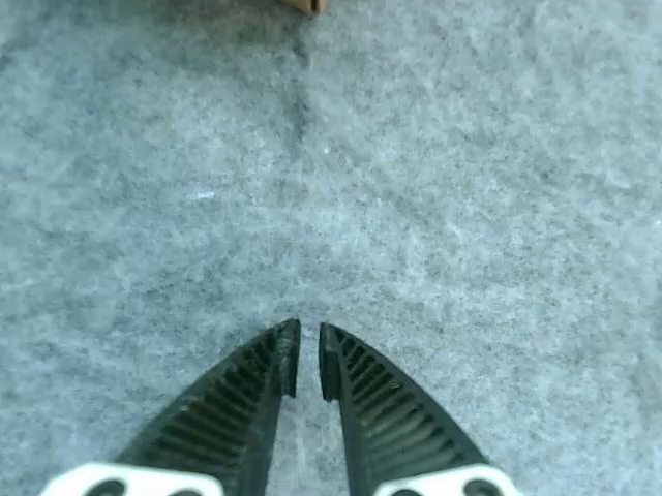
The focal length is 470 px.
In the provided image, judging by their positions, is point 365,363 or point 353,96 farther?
point 353,96

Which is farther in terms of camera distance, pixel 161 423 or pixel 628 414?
pixel 628 414

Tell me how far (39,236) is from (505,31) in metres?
0.151

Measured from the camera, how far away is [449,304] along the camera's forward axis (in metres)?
0.137

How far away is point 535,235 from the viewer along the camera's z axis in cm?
14.2

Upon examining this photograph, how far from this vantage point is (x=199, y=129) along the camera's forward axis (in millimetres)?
136

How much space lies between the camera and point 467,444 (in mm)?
83

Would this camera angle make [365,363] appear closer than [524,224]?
Yes

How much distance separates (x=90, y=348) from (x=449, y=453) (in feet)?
0.316

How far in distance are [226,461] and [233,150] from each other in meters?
0.087

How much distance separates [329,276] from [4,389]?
3.54 inches

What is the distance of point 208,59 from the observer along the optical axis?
0.139 m

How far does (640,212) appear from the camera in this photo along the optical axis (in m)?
0.146

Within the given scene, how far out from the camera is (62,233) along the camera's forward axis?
12.8 cm

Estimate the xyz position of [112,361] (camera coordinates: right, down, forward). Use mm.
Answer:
(-61, 30, 125)

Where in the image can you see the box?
[305, 6]

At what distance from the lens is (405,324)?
0.135m

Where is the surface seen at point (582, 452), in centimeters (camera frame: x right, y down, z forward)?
(7.0, 5.9, 13.6)
